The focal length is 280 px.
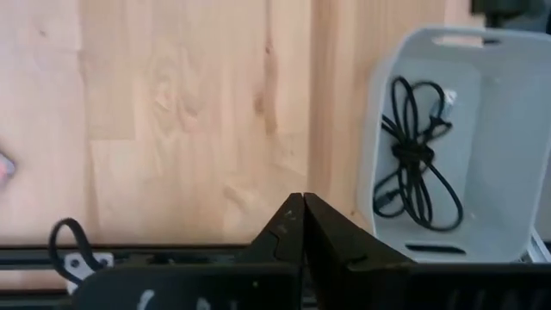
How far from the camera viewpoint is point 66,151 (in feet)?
0.963

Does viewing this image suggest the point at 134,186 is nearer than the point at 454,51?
No

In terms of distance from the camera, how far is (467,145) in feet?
1.015

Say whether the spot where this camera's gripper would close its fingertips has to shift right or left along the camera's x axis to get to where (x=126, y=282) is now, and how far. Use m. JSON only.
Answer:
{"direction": "left", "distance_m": 0.029}

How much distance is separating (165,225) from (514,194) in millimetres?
347

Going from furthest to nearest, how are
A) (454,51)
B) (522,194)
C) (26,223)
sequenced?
(26,223) > (454,51) > (522,194)

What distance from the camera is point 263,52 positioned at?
291 mm

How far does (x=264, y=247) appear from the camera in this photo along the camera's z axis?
63 millimetres

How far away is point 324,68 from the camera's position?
0.297 meters

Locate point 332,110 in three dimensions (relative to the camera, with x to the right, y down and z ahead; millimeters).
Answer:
(60, -51, 305)

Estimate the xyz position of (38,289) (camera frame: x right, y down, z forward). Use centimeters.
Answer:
(-26.2, 14.4, 30.3)

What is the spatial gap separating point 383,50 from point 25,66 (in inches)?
14.55

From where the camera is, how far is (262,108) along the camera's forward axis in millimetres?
300

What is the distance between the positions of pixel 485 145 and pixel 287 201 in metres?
0.286

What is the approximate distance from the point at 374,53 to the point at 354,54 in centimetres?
2.3

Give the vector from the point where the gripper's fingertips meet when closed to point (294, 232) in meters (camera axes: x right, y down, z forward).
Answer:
(-0.006, 0.000, -0.039)

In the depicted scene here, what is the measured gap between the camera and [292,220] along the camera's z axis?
0.256 ft

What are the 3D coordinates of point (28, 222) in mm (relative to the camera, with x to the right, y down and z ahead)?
(-272, 71, 302)

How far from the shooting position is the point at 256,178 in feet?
1.018

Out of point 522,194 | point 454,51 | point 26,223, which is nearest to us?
point 522,194

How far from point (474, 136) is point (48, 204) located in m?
0.473

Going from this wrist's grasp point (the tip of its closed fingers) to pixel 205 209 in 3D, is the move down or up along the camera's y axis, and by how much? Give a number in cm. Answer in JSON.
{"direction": "down", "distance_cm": 3.9}

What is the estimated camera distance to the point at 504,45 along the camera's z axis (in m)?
0.235

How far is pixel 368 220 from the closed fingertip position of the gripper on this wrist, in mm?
177

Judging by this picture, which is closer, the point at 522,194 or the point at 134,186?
the point at 522,194

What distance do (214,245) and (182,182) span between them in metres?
0.081
